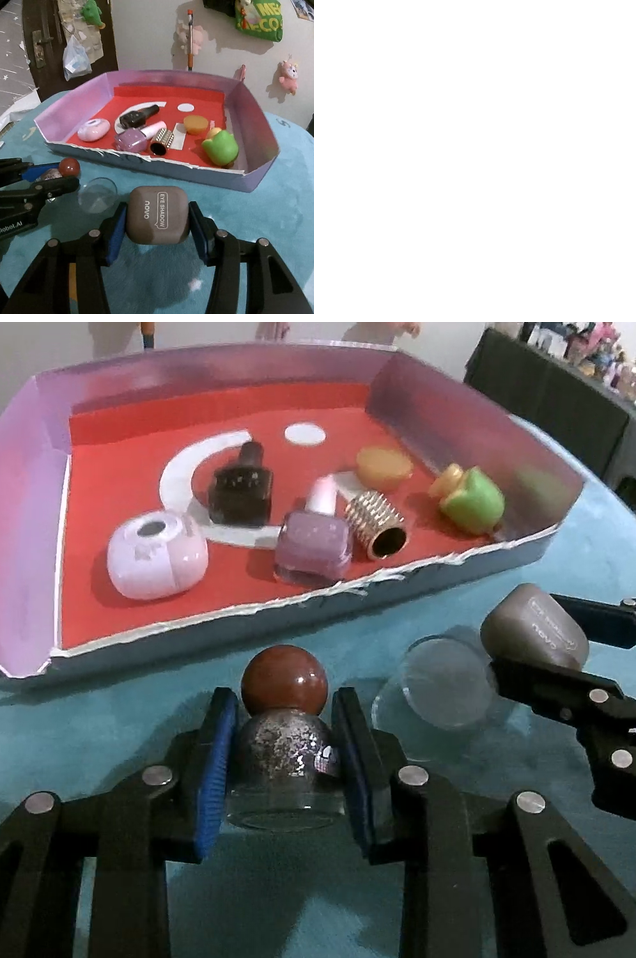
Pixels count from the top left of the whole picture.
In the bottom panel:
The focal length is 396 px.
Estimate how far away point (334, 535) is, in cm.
18.4
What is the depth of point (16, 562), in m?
0.157
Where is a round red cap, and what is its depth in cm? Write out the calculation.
Location: (284, 687)
Edges: (241, 681), (326, 679)
Apparent span = √((326 − 241)² + (681 − 679)²) = 85 px
Real span ≈ 2.5 cm
Depth = focal length × real span ÷ apparent span = 396 × 2.5 ÷ 85 = 11.6 cm
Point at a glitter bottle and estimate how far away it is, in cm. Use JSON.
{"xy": [286, 759], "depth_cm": 9.3}
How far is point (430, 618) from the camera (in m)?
0.185
